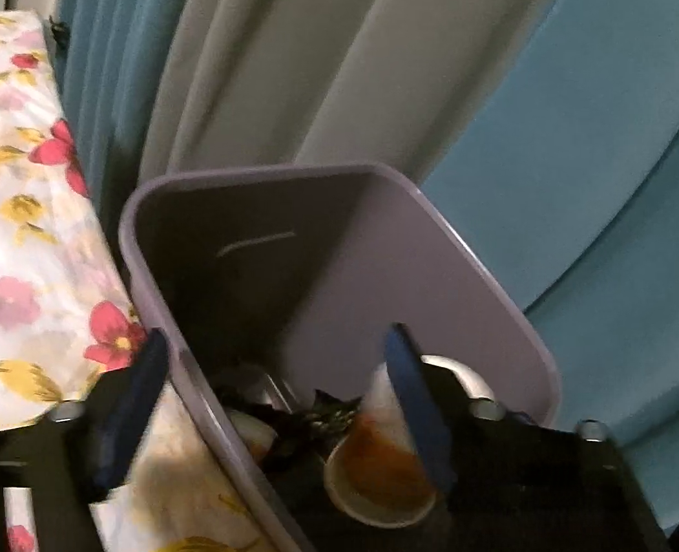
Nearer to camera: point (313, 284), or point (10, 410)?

point (10, 410)

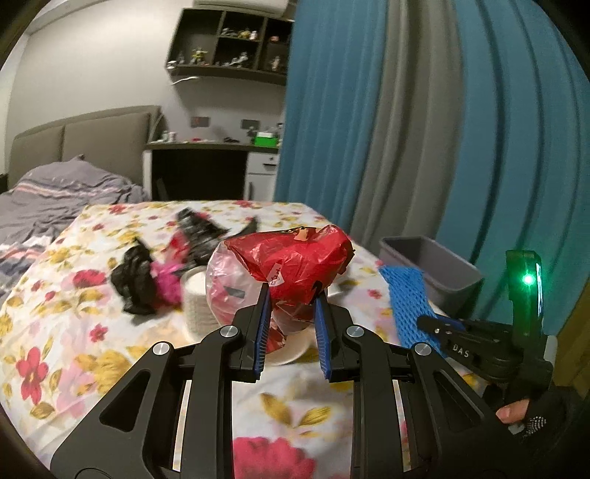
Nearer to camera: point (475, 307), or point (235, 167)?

point (475, 307)

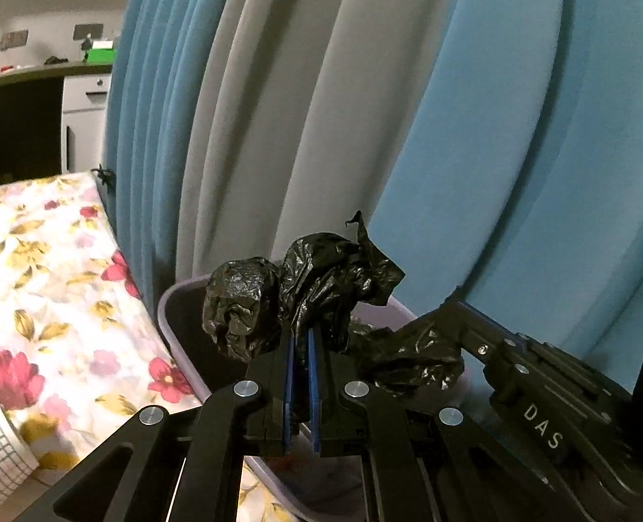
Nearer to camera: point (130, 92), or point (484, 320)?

point (484, 320)

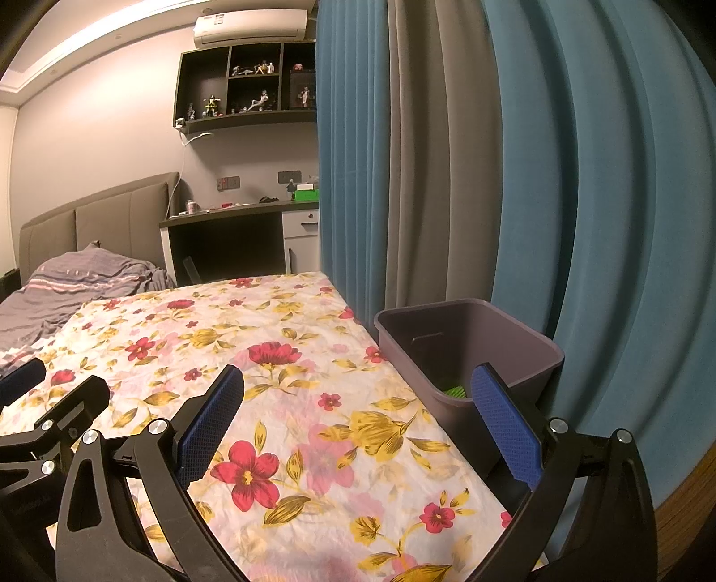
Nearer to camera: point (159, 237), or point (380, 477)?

point (380, 477)

